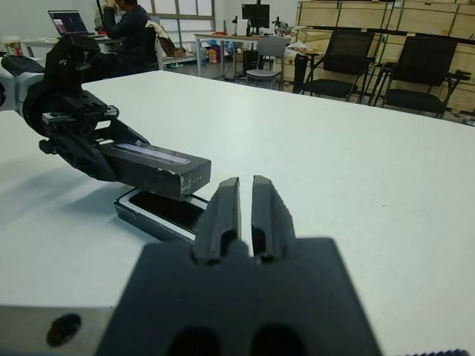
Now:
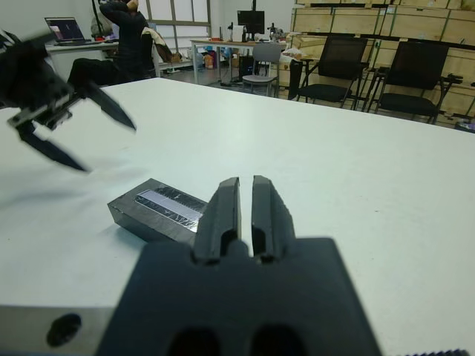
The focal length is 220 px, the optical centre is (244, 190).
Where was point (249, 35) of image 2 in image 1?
[254, 29]
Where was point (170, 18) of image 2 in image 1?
[174, 11]
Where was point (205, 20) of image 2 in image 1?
[209, 14]
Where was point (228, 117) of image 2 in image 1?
[232, 111]
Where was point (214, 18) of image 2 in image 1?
[218, 12]
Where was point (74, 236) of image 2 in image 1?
[75, 228]
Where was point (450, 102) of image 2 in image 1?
[458, 99]
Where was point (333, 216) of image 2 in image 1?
[337, 211]
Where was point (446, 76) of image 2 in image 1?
[454, 72]
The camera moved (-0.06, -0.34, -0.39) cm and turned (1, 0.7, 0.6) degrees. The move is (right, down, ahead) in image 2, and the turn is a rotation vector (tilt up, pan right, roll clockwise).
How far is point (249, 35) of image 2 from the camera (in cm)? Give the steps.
Same point in image 1: (254, 29)
Lens distortion: small
With the camera's turn undone = (254, 29) rotated by (-1, -0.7, -0.6) degrees = (250, 35)
Disparity in x = 250 − 249 = 1 px, too small to triangulate
Estimated depth ≈ 362.3 cm
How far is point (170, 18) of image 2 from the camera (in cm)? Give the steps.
Same point in image 1: (174, 11)
Lens distortion: small
With the camera's turn undone = (174, 11) rotated by (-1, -0.7, -0.6) degrees = (170, 17)
Disparity in y = 17 − 18 = -1 px, too small to triangulate
Estimated depth ≈ 427.7 cm
